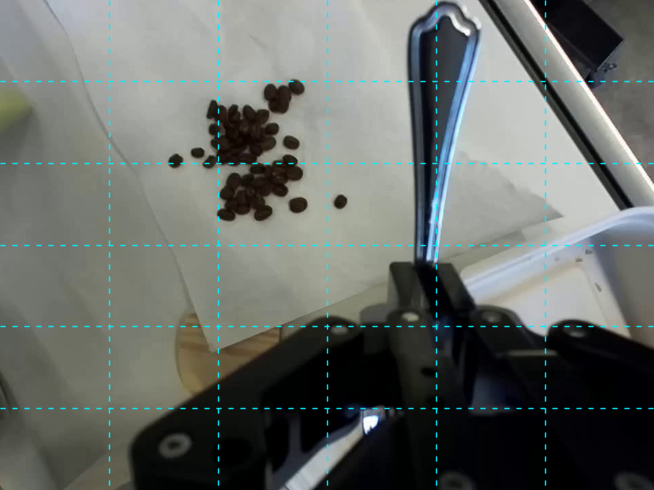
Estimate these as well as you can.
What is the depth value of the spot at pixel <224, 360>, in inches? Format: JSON {"estimate_in": 13.2}
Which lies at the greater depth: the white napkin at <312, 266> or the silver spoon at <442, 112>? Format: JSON {"estimate": "white napkin"}
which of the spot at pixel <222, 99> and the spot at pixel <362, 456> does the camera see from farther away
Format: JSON {"estimate": "spot at pixel <222, 99>"}
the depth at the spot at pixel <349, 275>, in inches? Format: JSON {"estimate_in": 12.7}
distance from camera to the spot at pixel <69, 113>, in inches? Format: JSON {"estimate_in": 13.5}
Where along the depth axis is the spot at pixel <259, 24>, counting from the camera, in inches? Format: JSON {"estimate_in": 12.4}
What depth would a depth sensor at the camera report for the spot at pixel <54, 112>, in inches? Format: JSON {"estimate_in": 13.5}
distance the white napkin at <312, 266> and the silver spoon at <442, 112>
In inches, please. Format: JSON {"estimate_in": 7.5}
